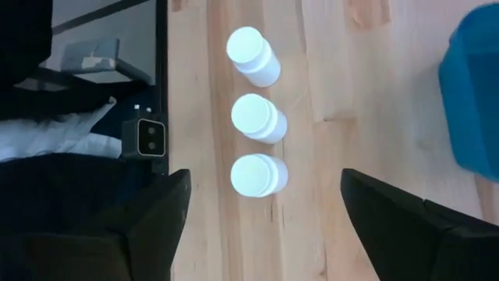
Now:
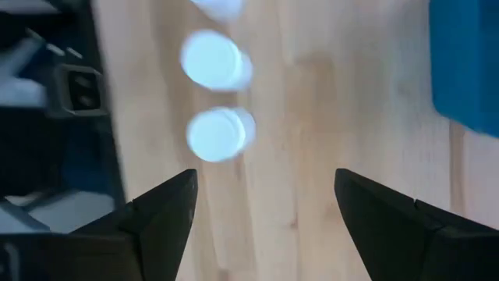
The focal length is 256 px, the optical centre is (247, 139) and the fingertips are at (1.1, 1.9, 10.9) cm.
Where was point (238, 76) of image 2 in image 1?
[274, 129]
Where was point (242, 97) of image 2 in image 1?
[278, 147]
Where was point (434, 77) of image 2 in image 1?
[451, 134]
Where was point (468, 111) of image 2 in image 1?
[482, 161]
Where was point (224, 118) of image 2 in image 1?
[261, 159]
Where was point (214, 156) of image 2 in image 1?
[251, 190]
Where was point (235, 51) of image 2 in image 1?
[272, 108]
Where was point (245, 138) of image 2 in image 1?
[278, 181]
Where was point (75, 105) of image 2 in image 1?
[143, 150]
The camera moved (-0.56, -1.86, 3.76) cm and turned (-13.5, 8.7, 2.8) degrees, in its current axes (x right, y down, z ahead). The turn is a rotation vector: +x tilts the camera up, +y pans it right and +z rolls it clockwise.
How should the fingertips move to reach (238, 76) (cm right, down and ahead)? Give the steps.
Same point in image 1: (274, 129)
Lens distortion: small, but the point shifts too little to triangulate reliably
Depth ≈ 19.6 cm
Right of the camera = (x - centre x) * depth / focal length = (238 - 247) * 19.6 / 256 = -0.7 cm
Down from the camera = (y - centre y) * depth / focal length = (76 - 139) * 19.6 / 256 = -4.8 cm
From the fingertips = (right, down, depth) - fingertips = (-0.7, -4.8, 19.6) - (1.1, 1.9, 10.9) = (-1.8, -6.7, 8.7) cm
Between the fingers? no
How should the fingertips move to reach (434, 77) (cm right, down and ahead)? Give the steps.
Same point in image 1: (451, 134)
Lens distortion: small
Without the rotation = (451, 134) rotated by (13.5, -8.7, -2.8) degrees = (398, 67)
Shift in x = 398 - 434 = -36 px
Pixels from centre = 398 - 247 = 151 px
Depth = (focal length * move right - pixels from centre * move ahead) / shift = (256 * (-0.56) - 151 * 3.76) / (-36) = (-143.36 - 567.76) / (-36) = -711.12 / (-36) = 19.8 cm
Right of the camera ≈ 14.7 cm
Down from the camera ≈ -4.8 cm
From the fingertips = (right, down, depth) - fingertips = (14.7, -4.8, 19.8) - (1.1, 1.9, 10.9) = (13.6, -6.7, 8.9) cm
Between the fingers? no
